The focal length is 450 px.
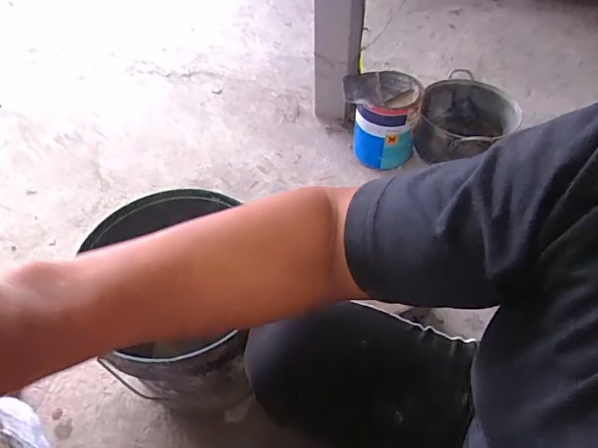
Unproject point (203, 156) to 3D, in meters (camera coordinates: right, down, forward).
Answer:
(-0.267, -0.189, 1.274)

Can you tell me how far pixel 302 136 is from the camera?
51.97 inches

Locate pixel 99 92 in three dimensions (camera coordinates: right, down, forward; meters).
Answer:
(-0.632, -0.416, 1.440)

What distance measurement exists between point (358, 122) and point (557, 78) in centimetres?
86.2

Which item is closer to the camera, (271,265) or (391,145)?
(271,265)

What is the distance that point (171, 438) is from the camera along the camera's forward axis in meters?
0.83

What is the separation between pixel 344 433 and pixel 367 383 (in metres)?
0.06

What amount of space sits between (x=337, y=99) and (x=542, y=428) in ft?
3.76

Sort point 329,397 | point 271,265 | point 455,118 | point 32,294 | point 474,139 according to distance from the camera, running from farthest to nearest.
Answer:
point 455,118
point 474,139
point 329,397
point 271,265
point 32,294

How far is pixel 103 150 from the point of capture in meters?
1.29

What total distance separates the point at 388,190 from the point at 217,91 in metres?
1.27

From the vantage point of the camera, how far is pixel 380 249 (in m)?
0.29

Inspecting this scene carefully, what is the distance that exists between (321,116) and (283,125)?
0.12 m

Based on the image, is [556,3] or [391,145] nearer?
[391,145]

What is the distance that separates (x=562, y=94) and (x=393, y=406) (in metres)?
1.44

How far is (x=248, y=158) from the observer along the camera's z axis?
50.49 inches

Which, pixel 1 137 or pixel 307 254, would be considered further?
pixel 1 137

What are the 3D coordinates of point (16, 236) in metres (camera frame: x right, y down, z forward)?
(-0.689, 0.030, 1.111)

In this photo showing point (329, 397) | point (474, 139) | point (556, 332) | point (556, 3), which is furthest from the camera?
point (556, 3)

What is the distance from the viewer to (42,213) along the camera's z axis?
1.15 metres

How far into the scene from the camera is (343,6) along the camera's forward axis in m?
1.12

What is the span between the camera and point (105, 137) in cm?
132.9

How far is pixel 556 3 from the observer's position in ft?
6.73
